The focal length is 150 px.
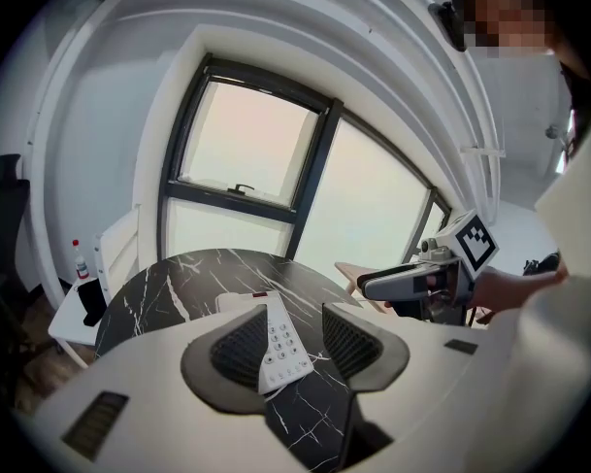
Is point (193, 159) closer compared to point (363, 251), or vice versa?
point (193, 159)

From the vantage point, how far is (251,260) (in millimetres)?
630

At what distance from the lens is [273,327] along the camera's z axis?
287 millimetres

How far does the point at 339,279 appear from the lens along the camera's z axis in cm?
145.0

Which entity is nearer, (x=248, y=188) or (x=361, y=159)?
(x=248, y=188)

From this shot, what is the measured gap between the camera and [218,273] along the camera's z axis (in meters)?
0.47

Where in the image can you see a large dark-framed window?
(246, 154)

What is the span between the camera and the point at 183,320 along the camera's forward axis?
0.864 feet

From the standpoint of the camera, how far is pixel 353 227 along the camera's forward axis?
1.27 m

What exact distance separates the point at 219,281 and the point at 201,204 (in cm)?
65.4

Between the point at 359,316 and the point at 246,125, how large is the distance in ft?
3.58

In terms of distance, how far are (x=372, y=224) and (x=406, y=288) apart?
1.36 meters

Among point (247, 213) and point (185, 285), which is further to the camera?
point (247, 213)

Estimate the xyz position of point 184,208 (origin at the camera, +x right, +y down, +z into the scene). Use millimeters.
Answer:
(-726, -182, 821)

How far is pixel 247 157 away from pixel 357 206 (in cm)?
95.9

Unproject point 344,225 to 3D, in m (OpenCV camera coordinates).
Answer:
(0.422, -0.092, 1.234)

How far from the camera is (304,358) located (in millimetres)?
250

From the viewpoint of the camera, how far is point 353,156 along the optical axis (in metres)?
1.05
